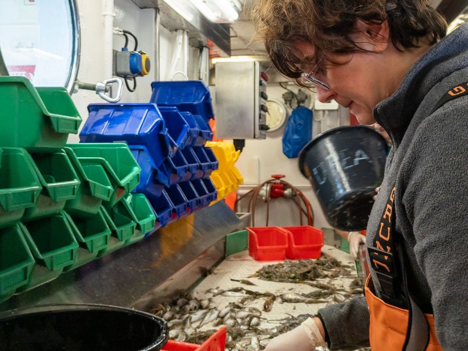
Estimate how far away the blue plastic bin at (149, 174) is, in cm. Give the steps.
Edges: (145, 146), (145, 195)
True size ≈ 26.4 cm
Size in pixels = 195 − 146 = 49 px
Focal length ≈ 510 px
Distance = focal length × true size ÷ size in pixels = 510 × 26.4 ÷ 49 = 274.8 cm
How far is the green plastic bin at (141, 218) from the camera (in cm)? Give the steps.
Edges: (130, 193), (139, 239)
True size ≈ 23.9 cm
Size in pixels = √((139 − 130)² + (239 − 193)²) = 47 px
Distance = focal length × true size ÷ size in pixels = 510 × 23.9 ÷ 47 = 259.3 cm
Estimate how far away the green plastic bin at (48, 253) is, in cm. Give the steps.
Edges: (64, 211), (20, 290)
True size ≈ 31.7 cm
Size in pixels = √((64 − 20)² + (290 − 211)²) = 90 px
Distance = focal length × true size ÷ size in pixels = 510 × 31.7 ÷ 90 = 179.6 cm
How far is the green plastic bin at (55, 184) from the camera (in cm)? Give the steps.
Edges: (49, 151), (48, 215)
True size ≈ 21.6 cm
Size in pixels = √((49 − 48)² + (215 − 151)²) = 64 px
Distance = focal length × true size ÷ size in pixels = 510 × 21.6 ÷ 64 = 172.1 cm
